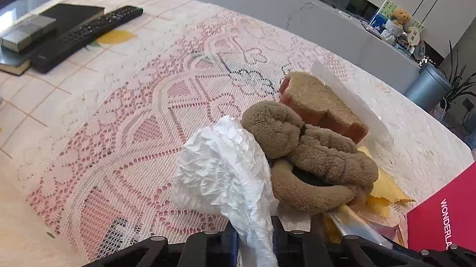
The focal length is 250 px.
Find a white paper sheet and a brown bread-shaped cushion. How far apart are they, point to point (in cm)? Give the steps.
White paper sheet: at (348, 99), depth ≈ 30.1 cm
Brown bread-shaped cushion: at (318, 102), depth ≈ 27.7 cm
Gap across the image ≈ 4.9 cm
Depth gap = 30.1 − 27.7 = 2.4 cm
Straight-line distance = √(gap across the image² + depth gap²) = √(4.9² + 2.4²) = 5.5 cm
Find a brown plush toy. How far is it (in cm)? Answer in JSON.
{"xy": [308, 155], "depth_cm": 18.6}
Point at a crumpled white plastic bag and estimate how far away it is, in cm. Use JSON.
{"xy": [223, 171], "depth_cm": 12.7}
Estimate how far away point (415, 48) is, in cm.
145.4
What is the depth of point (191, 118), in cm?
23.9
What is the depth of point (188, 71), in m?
0.280
